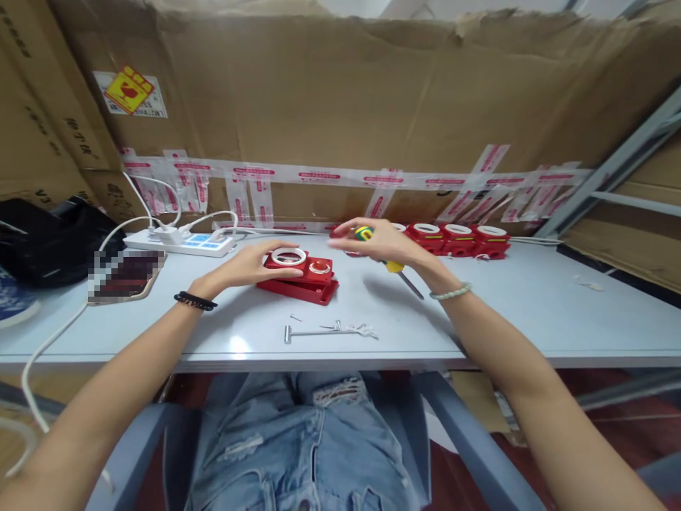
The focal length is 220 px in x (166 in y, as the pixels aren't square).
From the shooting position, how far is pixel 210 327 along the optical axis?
0.284 meters

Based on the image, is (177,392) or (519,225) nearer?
(519,225)

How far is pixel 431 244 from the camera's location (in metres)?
0.533

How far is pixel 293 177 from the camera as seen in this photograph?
44.1 centimetres

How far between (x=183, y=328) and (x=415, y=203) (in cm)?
54.6

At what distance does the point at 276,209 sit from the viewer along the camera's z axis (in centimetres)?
51.0

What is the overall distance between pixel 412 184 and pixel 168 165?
505mm

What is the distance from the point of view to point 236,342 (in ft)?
0.876

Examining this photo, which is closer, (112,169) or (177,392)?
(112,169)

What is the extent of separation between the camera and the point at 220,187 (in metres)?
0.447

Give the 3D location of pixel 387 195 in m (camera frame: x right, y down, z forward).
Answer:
(0.098, -0.172, 0.508)

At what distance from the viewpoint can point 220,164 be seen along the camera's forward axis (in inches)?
16.13

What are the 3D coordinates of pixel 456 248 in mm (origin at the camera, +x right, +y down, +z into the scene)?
(253, -22, 544)

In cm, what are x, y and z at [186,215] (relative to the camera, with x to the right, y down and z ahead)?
(-37.2, -12.7, 48.9)

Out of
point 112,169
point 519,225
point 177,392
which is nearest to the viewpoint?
point 112,169

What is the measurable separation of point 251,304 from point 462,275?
453 millimetres

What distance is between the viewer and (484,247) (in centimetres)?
54.4

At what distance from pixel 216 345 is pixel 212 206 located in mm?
396

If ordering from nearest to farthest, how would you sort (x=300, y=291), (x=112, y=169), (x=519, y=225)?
(x=300, y=291)
(x=112, y=169)
(x=519, y=225)

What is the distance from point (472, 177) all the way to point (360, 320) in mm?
447

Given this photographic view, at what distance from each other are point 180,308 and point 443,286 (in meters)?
0.325

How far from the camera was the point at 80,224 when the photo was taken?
33.6cm
